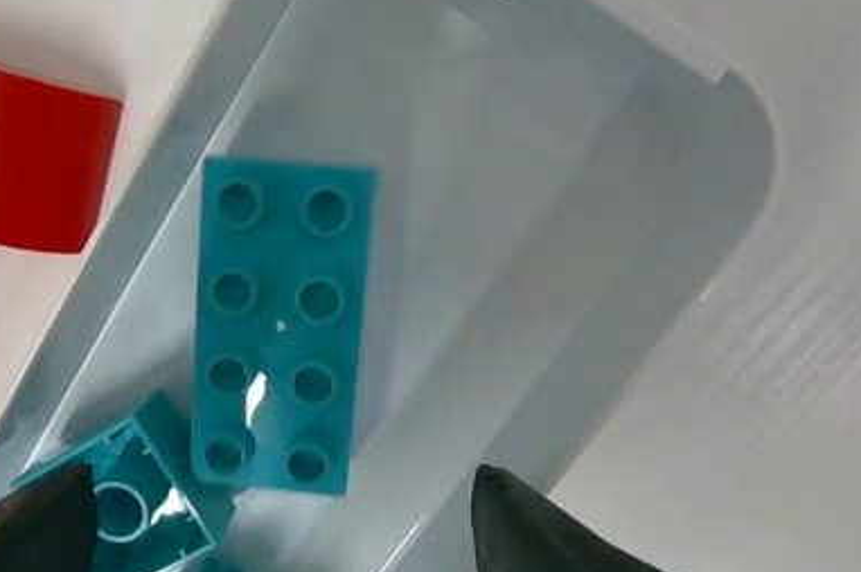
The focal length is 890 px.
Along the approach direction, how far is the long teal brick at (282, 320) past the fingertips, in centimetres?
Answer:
3.2 centimetres
